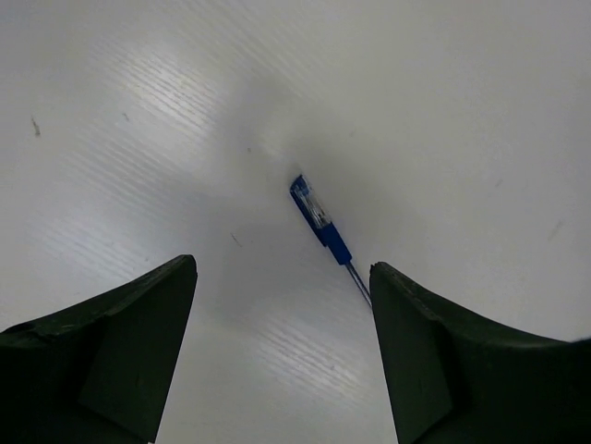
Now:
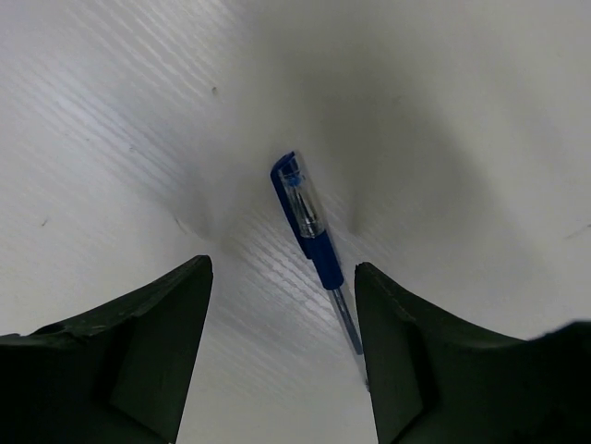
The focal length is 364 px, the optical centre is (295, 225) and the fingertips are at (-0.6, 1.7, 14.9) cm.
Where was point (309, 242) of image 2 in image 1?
[322, 232]
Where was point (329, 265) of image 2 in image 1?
[339, 246]
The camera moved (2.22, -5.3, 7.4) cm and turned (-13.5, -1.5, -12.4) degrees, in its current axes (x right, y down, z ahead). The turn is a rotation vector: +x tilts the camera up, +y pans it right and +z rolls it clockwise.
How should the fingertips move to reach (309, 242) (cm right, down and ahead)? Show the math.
Same point in image 1: (322, 232)
Lens distortion: small
Without the rotation = (322, 232) rotated by (13.5, 1.5, 12.4) degrees = (340, 152)
Disparity in y = 152 - 242 = -90 px
Pixels from centre = 152 - 225 = -73 px
Depth = (focal length * move down - pixels from centre * move ahead) / disparity = (364 * (-5.3) - (-73) * 7.4) / (-90) = (-1929.2 - (-540.2)) / (-90) = -1389 / (-90) = 15.4 cm
Right of the camera = (x - centre x) * depth / focal length = (309 - 295) * 15.4 / 364 = 0.6 cm
Down from the camera = (y - centre y) * depth / focal length = (242 - 225) * 15.4 / 364 = 0.7 cm
Offset = (right, down, depth) - fingertips = (0.6, 0.7, 15.4) - (-0.6, 1.7, 14.9) = (1.2, -1.0, 0.5) cm
If I closed now, would that point be between the fingertips? maybe
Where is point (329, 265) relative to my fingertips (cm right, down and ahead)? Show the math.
Same point in image 1: (339, 246)
Lens distortion: small
Without the rotation = (339, 246) rotated by (13.5, 1.5, 12.4) degrees = (353, 170)
Disparity in y = 170 - 265 = -95 px
Pixels from centre = 170 - 225 = -55 px
Depth = (focal length * move down - pixels from centre * move ahead) / disparity = (364 * (-5.3) - (-55) * 7.4) / (-95) = (-1929.2 - (-407)) / (-95) = -1522.2 / (-95) = 16.0 cm
Right of the camera = (x - centre x) * depth / focal length = (329 - 295) * 16.0 / 364 = 1.5 cm
Down from the camera = (y - centre y) * depth / focal length = (265 - 225) * 16.0 / 364 = 1.8 cm
Offset = (right, down, depth) - fingertips = (1.5, 1.8, 16.0) - (-0.6, 1.7, 14.9) = (2.1, 0.1, 1.1) cm
If I closed now, would that point be between the fingertips? maybe
